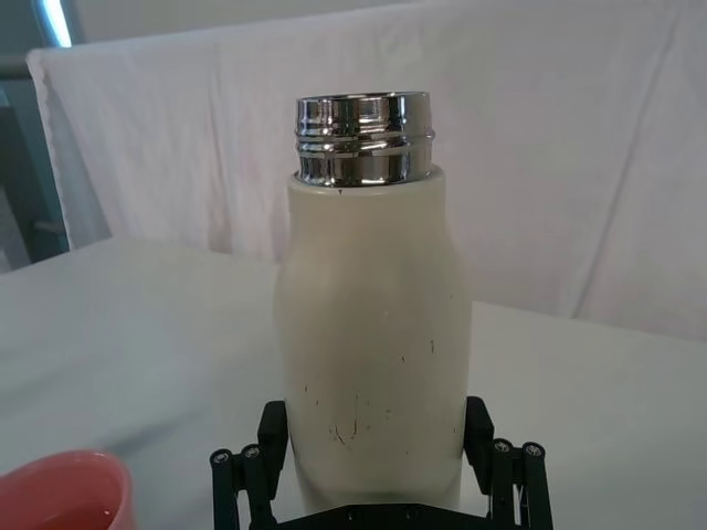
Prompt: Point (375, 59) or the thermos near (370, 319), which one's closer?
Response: thermos near (370, 319)

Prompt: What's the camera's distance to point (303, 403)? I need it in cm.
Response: 14.2

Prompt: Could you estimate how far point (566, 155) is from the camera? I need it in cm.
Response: 43.1

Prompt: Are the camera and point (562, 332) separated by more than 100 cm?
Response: No.

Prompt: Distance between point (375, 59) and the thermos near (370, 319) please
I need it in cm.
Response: 44.7

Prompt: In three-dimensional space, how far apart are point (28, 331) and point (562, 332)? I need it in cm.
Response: 54.6

